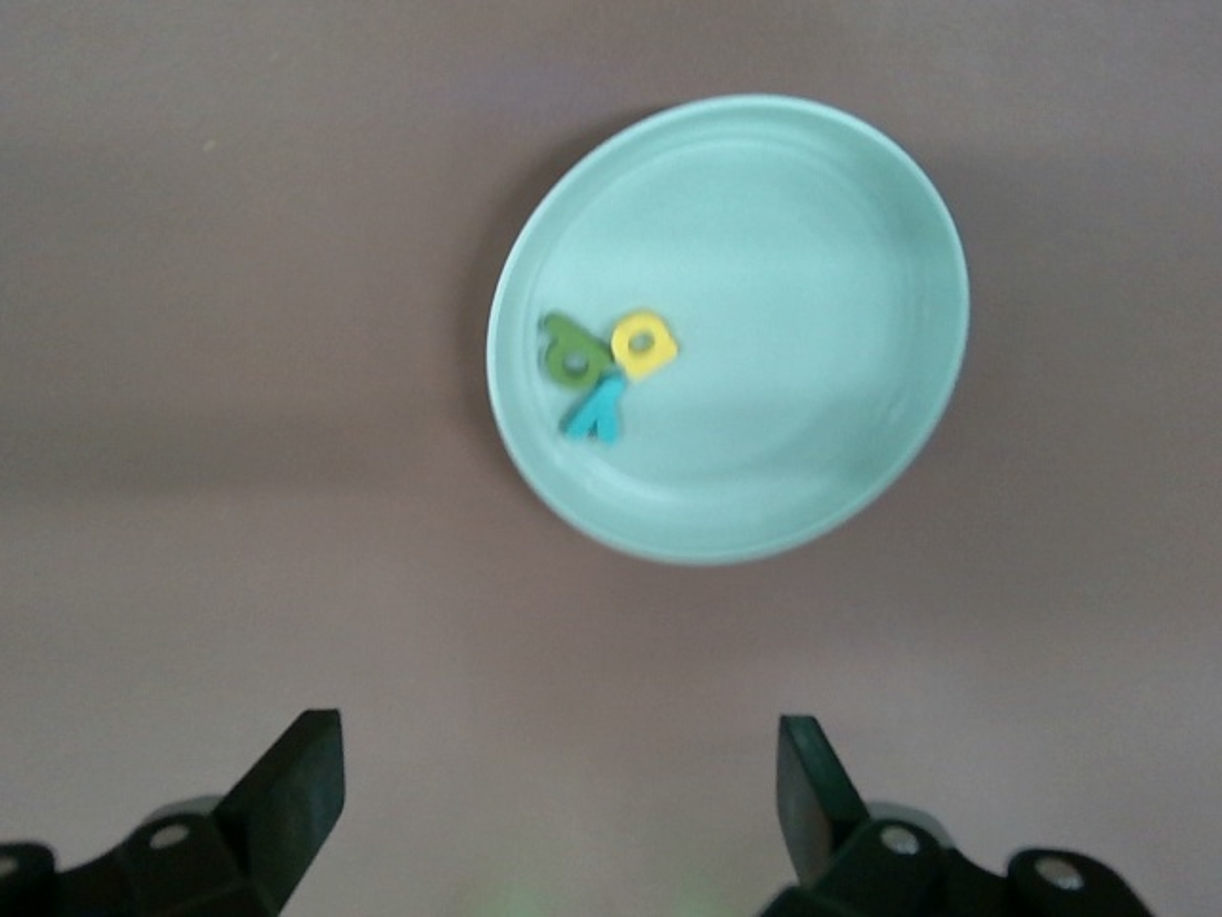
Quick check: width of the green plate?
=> 19.8 centimetres.
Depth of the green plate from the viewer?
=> 35.3 centimetres.
